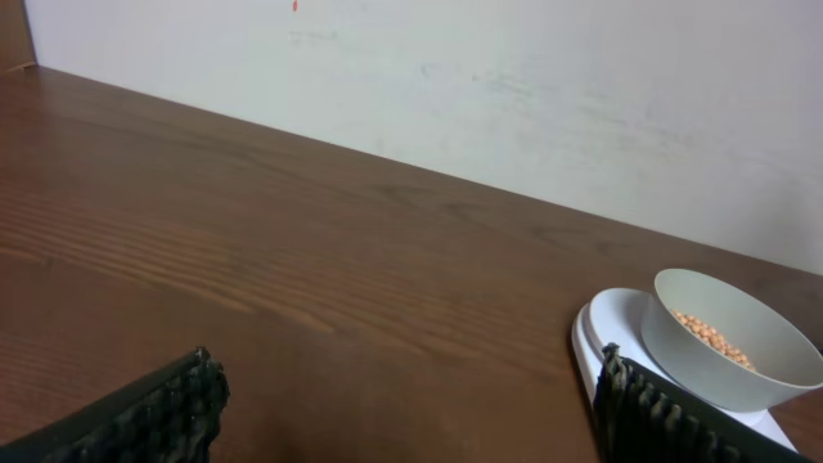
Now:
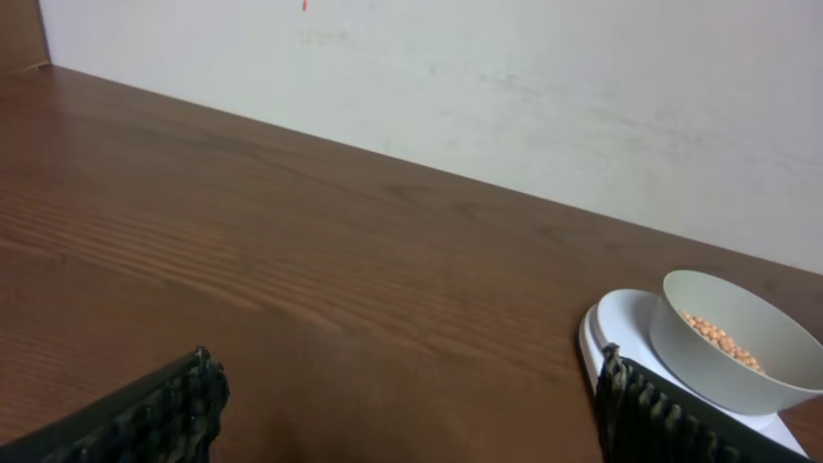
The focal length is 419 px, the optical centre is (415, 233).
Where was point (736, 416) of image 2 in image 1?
[732, 414]
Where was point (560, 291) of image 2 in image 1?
[552, 290]
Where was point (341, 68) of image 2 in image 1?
[332, 69]
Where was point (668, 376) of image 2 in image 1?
[663, 375]
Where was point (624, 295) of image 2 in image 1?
[616, 294]
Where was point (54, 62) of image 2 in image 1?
[40, 63]
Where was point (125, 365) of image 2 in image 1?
[112, 370]
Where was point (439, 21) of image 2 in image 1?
[430, 21]
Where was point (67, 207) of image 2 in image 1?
[53, 210]
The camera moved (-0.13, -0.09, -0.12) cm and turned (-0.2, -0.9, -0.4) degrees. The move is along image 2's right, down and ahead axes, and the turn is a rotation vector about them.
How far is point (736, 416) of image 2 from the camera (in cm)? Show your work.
Same point in image 1: (732, 414)
Lens distortion: small
Corrected for the turn = (732, 414) rotated by (0.2, 0.9, 0.4) degrees = (741, 417)
Disparity in x = 741 - 736 = 5 px, too small to triangulate
Estimated depth ≈ 28.2 cm
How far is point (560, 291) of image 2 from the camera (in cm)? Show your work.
Same point in image 1: (552, 290)
Lens distortion: small
Corrected for the turn = (552, 290) rotated by (0.2, 0.9, 0.4) degrees = (559, 290)
Disparity in x = 559 - 560 = -1 px, too small to triangulate
Estimated depth ≈ 42.9 cm
